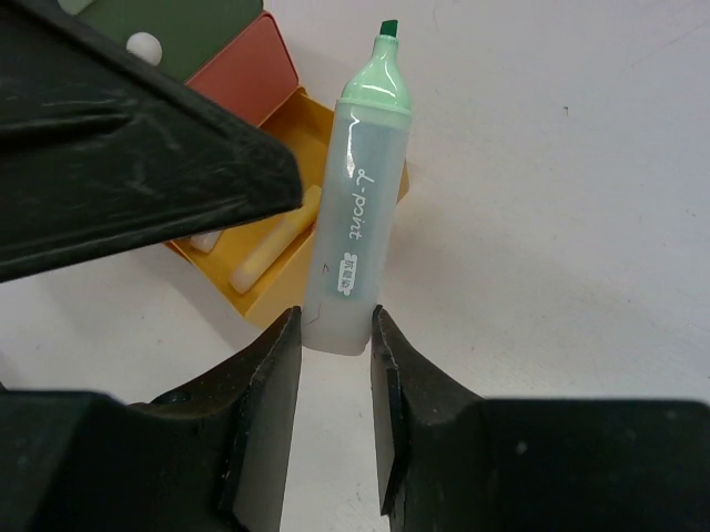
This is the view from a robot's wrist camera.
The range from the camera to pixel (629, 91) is 39 cm.
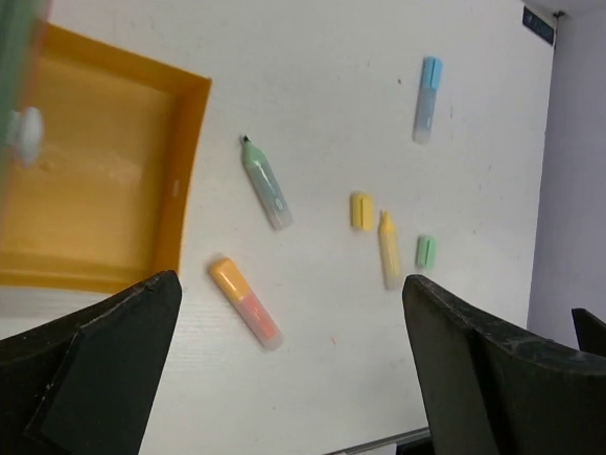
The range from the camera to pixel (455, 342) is 10 cm.
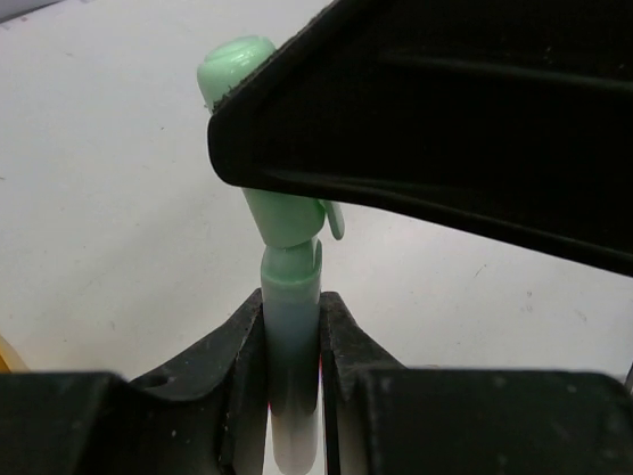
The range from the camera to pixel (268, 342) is 10 cm.
